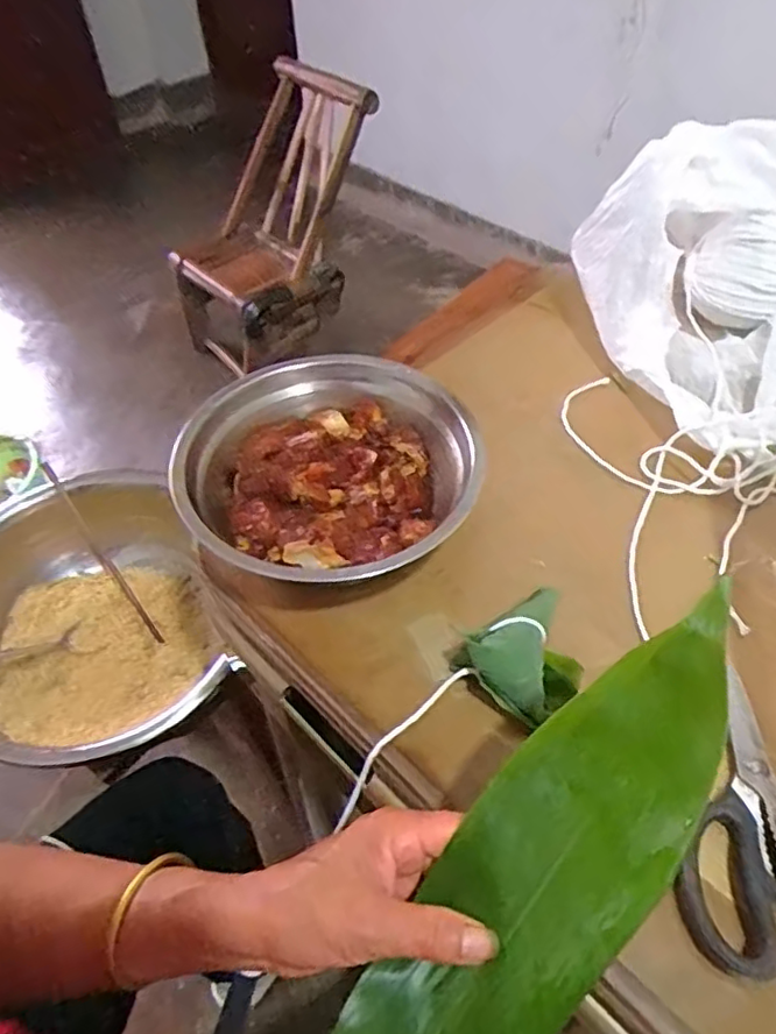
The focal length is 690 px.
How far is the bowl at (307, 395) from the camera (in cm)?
49.6
